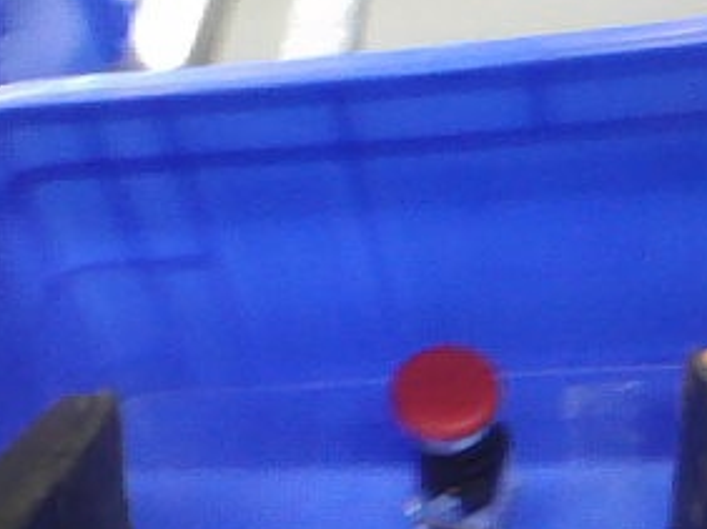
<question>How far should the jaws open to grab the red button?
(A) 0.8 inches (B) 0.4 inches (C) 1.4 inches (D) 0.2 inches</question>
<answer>C</answer>
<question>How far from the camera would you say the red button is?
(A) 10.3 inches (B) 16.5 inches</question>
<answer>B</answer>
